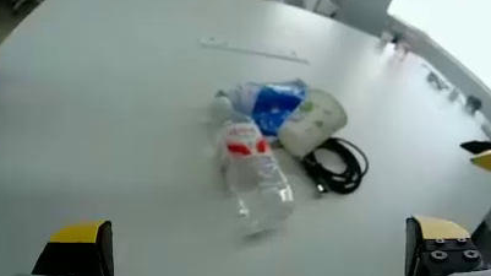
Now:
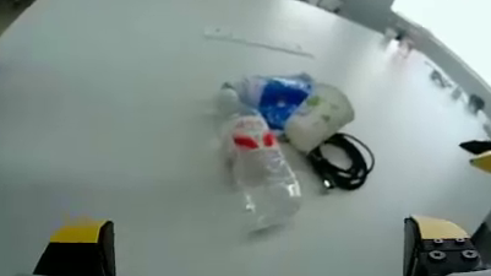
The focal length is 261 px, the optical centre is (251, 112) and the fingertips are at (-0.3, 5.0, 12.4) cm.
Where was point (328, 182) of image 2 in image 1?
[322, 186]
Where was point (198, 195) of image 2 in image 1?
[193, 201]
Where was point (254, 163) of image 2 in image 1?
[247, 169]
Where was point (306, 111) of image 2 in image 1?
[299, 116]
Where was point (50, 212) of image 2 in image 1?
[49, 217]
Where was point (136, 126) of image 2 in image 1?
[132, 134]
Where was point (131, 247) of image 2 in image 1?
[129, 251]
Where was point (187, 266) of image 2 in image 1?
[183, 270]
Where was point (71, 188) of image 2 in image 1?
[70, 193]
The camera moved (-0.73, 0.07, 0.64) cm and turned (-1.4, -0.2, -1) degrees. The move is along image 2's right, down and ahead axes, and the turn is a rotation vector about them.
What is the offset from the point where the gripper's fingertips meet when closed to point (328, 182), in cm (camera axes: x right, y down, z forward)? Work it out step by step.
In image 1: (322, 186)
Lens distortion: small
Corrected for the turn = (322, 186) rotated by (1.4, 0.2, 1) degrees = (321, 180)
Shift in x = 321 - 328 = -7 px, too small to triangulate
Depth: about 31.6 cm
Right of the camera: about 9.9 cm
Down from the camera: about 8.9 cm
From the fingertips = (right, down, depth) - fingertips = (9.9, 8.9, 31.6) - (-0.3, 5.0, 12.4) = (10.2, 3.9, 19.2) cm
Between the fingers? no
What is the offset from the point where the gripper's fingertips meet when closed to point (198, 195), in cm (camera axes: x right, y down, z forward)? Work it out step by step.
In image 1: (193, 201)
Lens distortion: small
Corrected for the turn = (193, 201) rotated by (1.4, 0.2, 1) degrees = (193, 193)
Shift in x = 193 - 198 = -5 px, too small to triangulate
Depth: about 25.7 cm
Right of the camera: about -5.5 cm
Down from the camera: about 8.6 cm
From the fingertips = (right, down, depth) - fingertips = (-5.5, 8.6, 25.7) - (-0.3, 5.0, 12.4) = (-5.2, 3.6, 13.3) cm
Between the fingers? no
